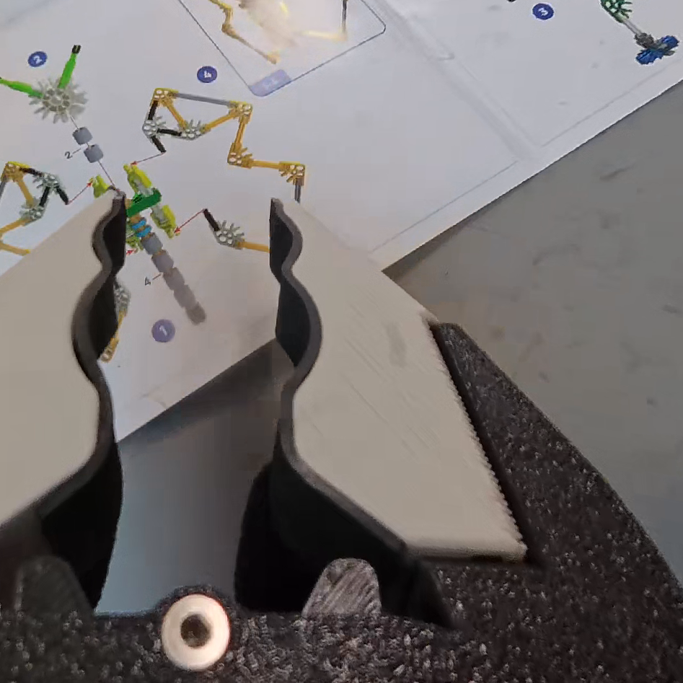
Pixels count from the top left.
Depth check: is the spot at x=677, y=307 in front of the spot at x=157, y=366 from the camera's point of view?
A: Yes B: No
B
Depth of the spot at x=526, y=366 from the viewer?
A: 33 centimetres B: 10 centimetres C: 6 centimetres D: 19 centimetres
D
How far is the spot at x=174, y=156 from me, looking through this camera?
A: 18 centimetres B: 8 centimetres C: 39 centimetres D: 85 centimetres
A
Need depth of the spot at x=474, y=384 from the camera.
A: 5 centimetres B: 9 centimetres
B
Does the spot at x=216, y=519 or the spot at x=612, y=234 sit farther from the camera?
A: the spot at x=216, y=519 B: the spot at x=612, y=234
B
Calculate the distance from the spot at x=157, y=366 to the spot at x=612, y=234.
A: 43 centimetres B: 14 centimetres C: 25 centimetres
B
